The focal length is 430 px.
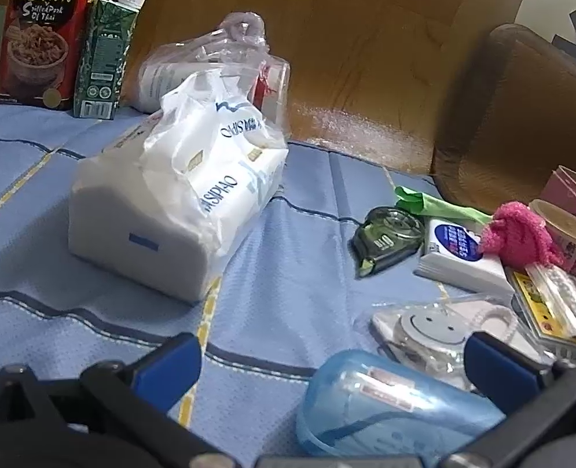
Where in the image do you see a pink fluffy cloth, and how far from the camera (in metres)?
[517,233], 0.313 metres

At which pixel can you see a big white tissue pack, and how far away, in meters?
[179, 198], 0.190 meters

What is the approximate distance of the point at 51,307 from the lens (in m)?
0.177

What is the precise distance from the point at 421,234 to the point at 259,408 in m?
0.204

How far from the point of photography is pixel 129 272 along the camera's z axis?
0.676ft

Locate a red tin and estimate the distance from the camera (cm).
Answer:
(51,19), 32.6 cm

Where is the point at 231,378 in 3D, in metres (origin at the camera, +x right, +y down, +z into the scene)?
(-0.025, 0.062, 0.178)

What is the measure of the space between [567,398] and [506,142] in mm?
525

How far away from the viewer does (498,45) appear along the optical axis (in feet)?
1.538

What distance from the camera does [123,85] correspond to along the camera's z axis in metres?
0.448

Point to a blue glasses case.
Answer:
[387, 406]

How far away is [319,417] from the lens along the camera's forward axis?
15.2 centimetres

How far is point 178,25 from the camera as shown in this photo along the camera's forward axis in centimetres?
45.6

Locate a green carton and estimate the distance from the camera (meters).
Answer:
(109, 59), 0.365 meters

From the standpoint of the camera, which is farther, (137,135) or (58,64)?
(58,64)

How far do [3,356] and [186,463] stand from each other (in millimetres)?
132

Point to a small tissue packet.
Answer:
(457,253)

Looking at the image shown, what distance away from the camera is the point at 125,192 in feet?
0.616

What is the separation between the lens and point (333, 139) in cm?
50.8

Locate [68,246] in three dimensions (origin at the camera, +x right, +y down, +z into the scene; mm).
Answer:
(-122, 7, 216)

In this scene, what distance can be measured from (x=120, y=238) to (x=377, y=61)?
411 millimetres

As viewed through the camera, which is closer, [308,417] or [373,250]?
[308,417]

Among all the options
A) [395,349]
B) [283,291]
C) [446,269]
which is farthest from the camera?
[446,269]
